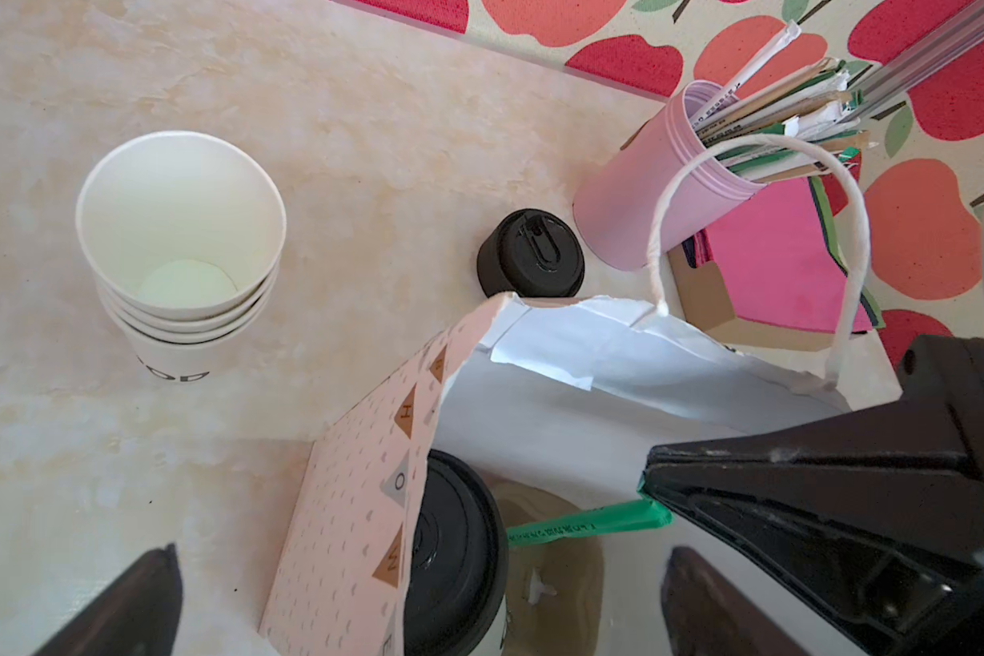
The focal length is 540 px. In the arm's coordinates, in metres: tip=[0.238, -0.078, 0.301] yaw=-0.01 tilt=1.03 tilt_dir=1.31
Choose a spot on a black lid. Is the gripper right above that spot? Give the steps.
Black lid: pixel (530, 260)
Spot straight below the gripper: (240, 583)
Offset right in the image: about 0.193 m
Offset up in the image: about 0.220 m
Image right, in the arm's axes = (cos(yaw), sin(yaw)) = (cos(-0.01), sin(-0.01)) = (1.000, -0.010)
Image up, in the arm's axes = (-sin(yaw), cos(yaw)) = (0.010, 1.000)
Move = offset right * image right + offset up * image up = 0.193 * (1.000, -0.010) + 0.220 * (0.010, 1.000) = (0.195, 0.218) m
New position = tip + move = (0.238, -0.078) + (0.195, 0.218) = (0.433, 0.140) m
Length of the move = sqrt(0.195^2 + 0.218^2) = 0.292 m
Lined up (within 0.02 m)? 0.292 >= 0.02, so no
